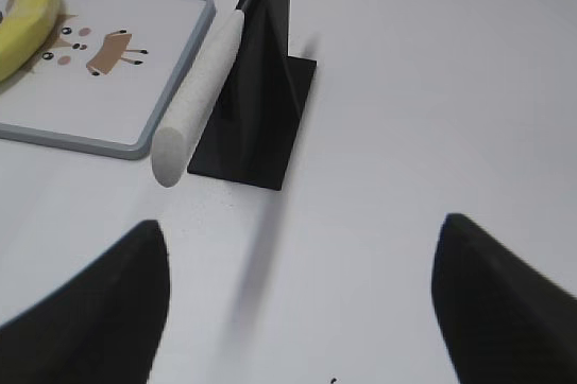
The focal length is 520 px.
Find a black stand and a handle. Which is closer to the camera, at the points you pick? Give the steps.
Black stand: at (250, 101), depth ≈ 38.1 cm
Handle: at (197, 101), depth ≈ 26.8 cm
Compare the depths: 26.8 < 38.1
Answer: handle
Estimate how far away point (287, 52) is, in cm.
49.6
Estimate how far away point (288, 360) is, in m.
0.336
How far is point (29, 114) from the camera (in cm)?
44.2
